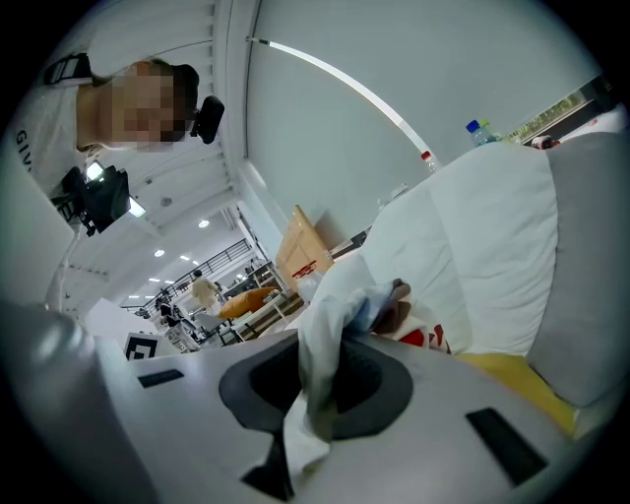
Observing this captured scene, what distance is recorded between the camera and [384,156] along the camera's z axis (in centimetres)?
69.0

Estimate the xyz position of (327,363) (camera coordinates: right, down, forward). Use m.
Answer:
(0.006, 0.068, 0.079)

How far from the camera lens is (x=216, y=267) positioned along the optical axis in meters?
5.14

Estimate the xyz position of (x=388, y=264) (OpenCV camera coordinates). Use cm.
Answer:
(17.3, 2.8, 34.2)

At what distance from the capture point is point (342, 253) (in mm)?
1631

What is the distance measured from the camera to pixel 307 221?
1.30 meters

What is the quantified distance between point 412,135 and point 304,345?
0.88m

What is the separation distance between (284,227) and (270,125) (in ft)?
4.42

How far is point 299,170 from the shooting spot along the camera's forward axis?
1.35 meters

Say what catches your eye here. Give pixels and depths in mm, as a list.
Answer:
- white cloth [330, 326]: 88 mm

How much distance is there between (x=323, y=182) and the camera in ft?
3.92

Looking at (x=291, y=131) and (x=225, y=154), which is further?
(x=225, y=154)

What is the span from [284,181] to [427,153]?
1602mm

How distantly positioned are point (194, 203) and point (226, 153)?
1457mm

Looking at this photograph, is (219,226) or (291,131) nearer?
(291,131)

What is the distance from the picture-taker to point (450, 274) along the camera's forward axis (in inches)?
8.80

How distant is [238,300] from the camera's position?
1133 millimetres

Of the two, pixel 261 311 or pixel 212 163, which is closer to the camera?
pixel 261 311
